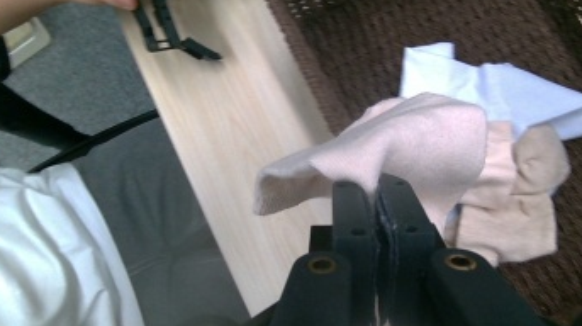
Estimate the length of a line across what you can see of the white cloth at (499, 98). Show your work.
True size ≈ 5.5 cm
Opposite edges: (491, 119), (512, 66)
Apparent size = √((512 − 491)² + (119 − 66)²) = 57 px
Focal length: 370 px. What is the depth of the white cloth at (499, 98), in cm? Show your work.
Depth = focal length × true size ÷ apparent size = 370 × 5.5 ÷ 57 = 35.7 cm
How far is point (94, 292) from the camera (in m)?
0.442
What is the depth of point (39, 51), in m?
1.267
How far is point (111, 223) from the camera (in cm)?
47.9
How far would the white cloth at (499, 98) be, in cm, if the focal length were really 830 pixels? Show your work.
Depth = focal length × true size ÷ apparent size = 830 × 5.5 ÷ 57 = 80.1 cm
